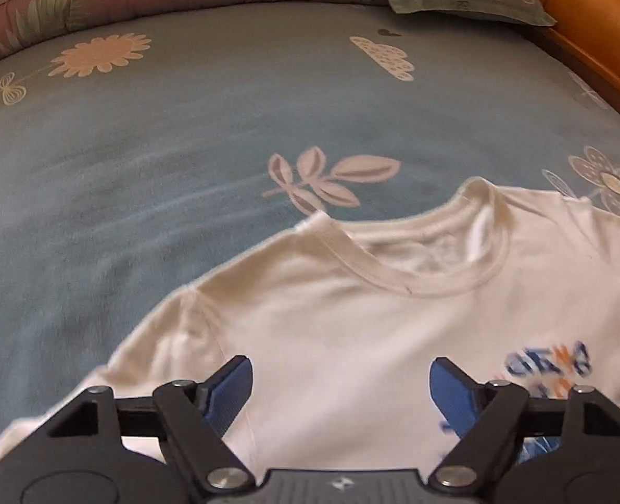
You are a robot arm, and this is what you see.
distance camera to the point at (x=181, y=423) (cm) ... 7.9
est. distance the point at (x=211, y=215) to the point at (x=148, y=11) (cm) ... 48.6
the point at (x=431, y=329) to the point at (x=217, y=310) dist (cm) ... 13.6
